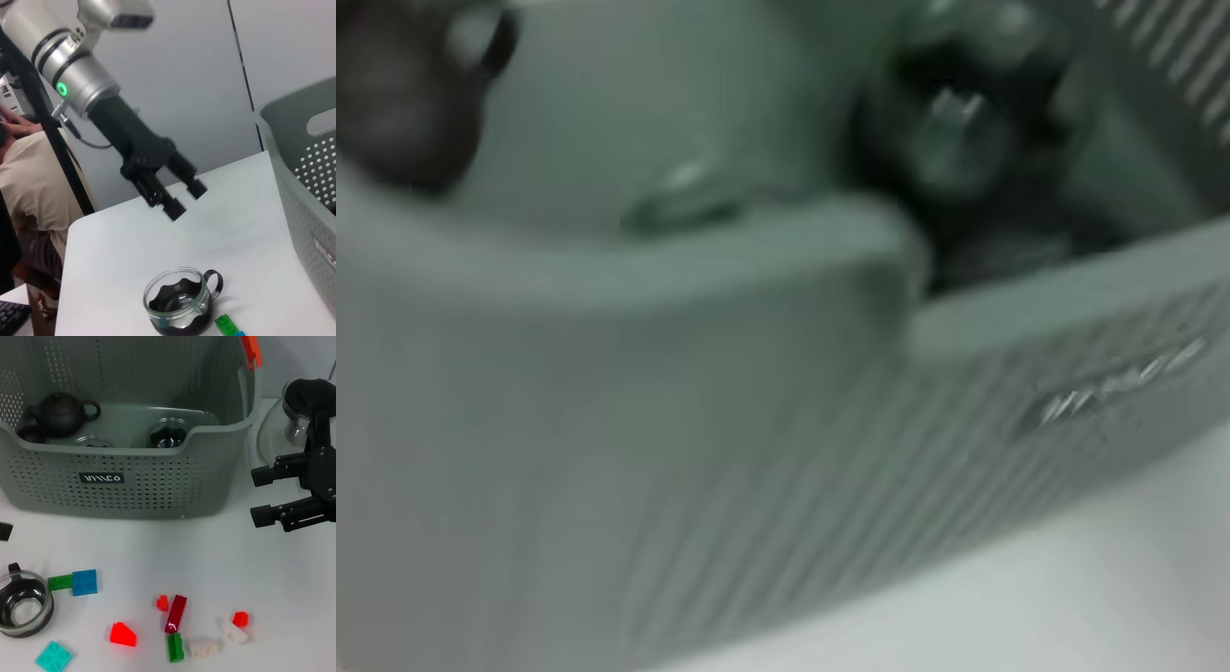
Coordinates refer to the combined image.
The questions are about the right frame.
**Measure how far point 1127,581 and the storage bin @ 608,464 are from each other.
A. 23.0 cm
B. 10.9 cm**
A

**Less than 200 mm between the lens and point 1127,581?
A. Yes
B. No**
B

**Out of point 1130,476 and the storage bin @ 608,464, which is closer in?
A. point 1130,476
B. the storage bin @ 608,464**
B

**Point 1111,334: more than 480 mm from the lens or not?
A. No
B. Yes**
A

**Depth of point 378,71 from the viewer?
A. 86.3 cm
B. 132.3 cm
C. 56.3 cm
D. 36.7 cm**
D

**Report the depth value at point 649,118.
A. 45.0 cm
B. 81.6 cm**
A

